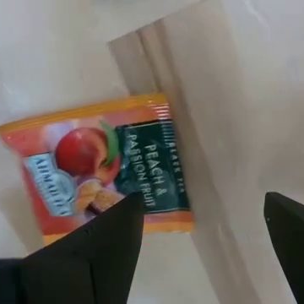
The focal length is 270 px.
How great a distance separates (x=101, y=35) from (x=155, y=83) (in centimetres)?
2.6

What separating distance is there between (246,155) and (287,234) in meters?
0.034

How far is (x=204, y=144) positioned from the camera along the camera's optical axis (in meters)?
0.109

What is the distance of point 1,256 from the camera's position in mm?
157

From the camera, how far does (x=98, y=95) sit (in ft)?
0.367

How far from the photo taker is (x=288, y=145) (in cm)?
10.1

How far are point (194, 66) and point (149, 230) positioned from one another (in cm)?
7.4

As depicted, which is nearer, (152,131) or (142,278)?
(152,131)

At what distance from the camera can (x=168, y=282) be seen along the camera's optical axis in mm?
138

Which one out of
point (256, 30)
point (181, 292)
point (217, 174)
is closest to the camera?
point (256, 30)

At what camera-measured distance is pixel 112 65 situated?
0.106 metres

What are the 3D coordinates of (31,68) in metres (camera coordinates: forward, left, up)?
(0.114, 0.048, 0.033)

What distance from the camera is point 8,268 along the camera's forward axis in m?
0.038

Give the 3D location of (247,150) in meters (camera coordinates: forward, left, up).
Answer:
(0.106, -0.038, 0.000)

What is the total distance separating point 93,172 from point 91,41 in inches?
2.07

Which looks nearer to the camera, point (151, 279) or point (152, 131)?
point (152, 131)

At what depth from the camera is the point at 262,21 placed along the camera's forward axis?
89mm
